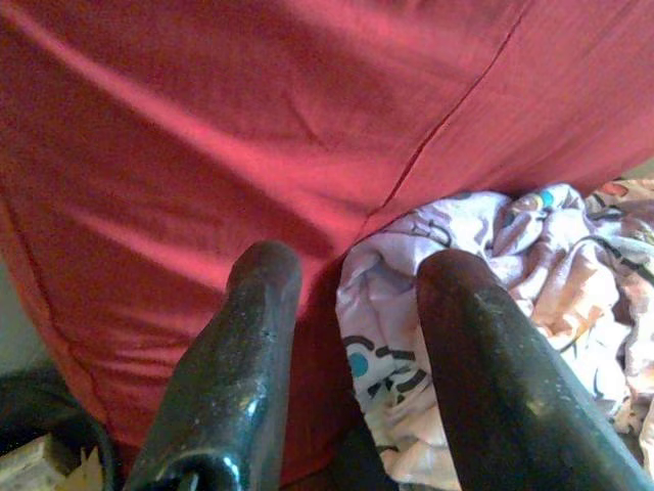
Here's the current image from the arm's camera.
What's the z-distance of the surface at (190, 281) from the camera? roughly 29.8 cm
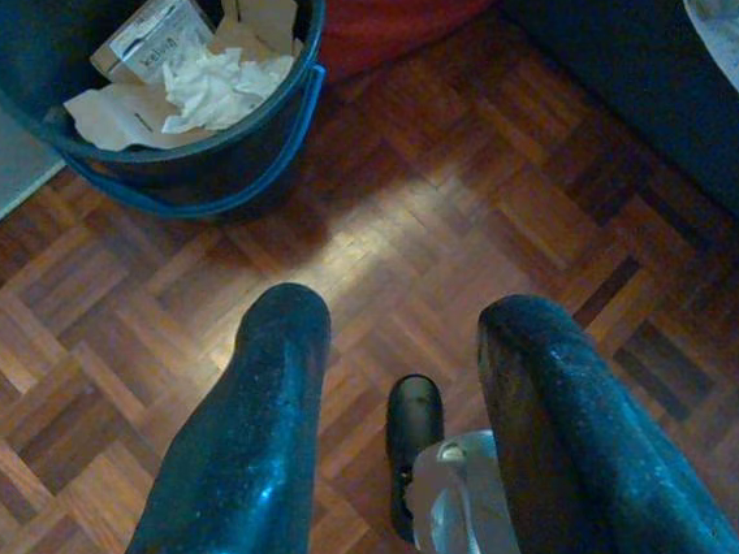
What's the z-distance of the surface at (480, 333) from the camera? roughly 10.3 cm
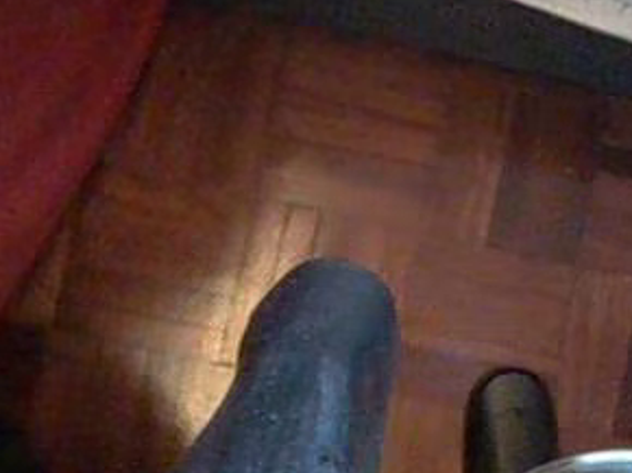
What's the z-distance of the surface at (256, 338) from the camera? roughly 8.4 cm
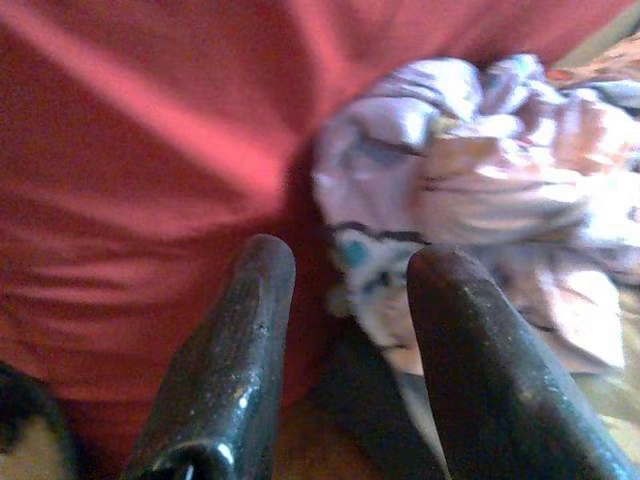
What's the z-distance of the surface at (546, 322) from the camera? roughly 32.2 cm
